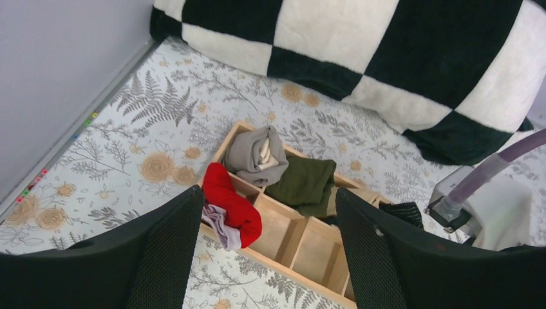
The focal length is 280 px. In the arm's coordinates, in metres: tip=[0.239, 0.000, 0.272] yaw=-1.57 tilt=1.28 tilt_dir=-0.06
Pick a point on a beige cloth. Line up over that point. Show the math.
Beige cloth: at (374, 196)
Where the gripper would land: (238, 234)
Gap right in the image: about 0.182 m
Gap up in the image: about 0.058 m
Image right, in the arm's axes = (cos(yaw), sin(yaw)) = (cos(-1.57), sin(-1.57)) = (0.001, -1.000)
Image up, in the arm's axes = (-sin(yaw), cos(yaw)) = (1.000, 0.001)
Move = gap right * image right + gap up * image up = 0.182 * (0.001, -1.000) + 0.058 * (1.000, 0.001) = (0.058, -0.182) m
Target = tip + move = (0.239, 0.000) + (0.058, -0.182) = (0.297, -0.182) m
Length of the move = sqrt(0.058^2 + (-0.182)^2) = 0.191 m
Lined up to begin with (within 0.02 m)? 0.191 >= 0.02, so no
